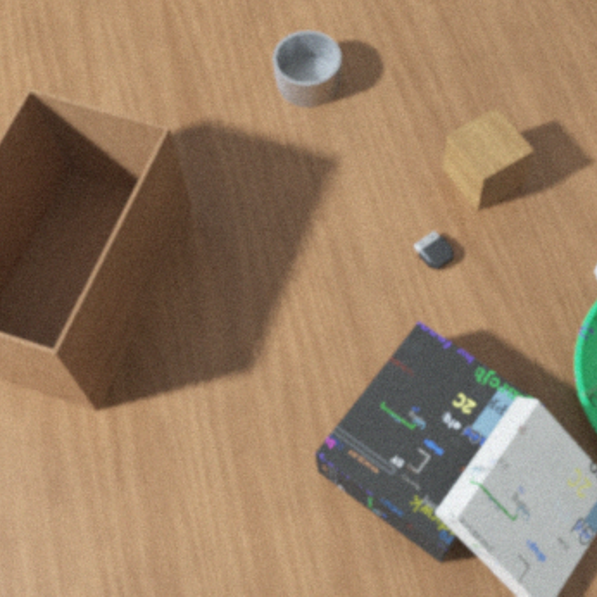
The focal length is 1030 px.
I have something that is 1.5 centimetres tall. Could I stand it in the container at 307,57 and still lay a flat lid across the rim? yes
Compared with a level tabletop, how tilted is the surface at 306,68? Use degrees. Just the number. 1
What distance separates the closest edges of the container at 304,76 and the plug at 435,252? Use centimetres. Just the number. 14.3
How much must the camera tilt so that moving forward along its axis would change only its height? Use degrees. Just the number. 25
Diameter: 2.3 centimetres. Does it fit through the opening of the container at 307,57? yes
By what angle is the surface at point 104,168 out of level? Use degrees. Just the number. 90
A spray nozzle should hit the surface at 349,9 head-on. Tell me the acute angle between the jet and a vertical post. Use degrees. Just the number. 0
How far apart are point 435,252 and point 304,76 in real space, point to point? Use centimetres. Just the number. 19.0
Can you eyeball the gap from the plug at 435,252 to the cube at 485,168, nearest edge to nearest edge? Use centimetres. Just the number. 3.7
